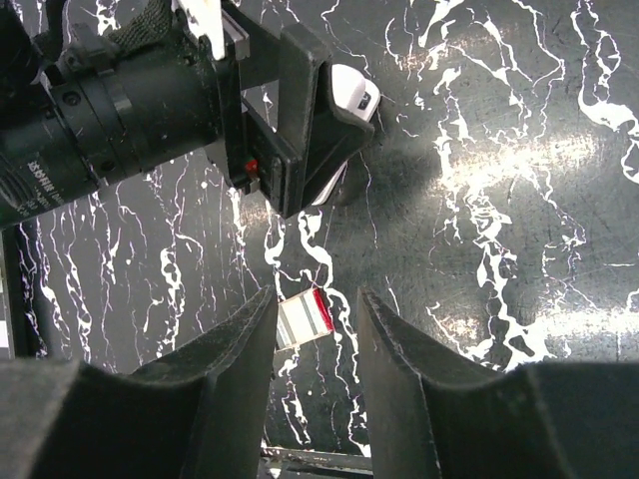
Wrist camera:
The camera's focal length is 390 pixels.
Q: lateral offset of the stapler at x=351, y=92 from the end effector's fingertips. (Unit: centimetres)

right: 2 cm

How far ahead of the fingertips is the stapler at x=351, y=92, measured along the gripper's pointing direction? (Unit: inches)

7 in

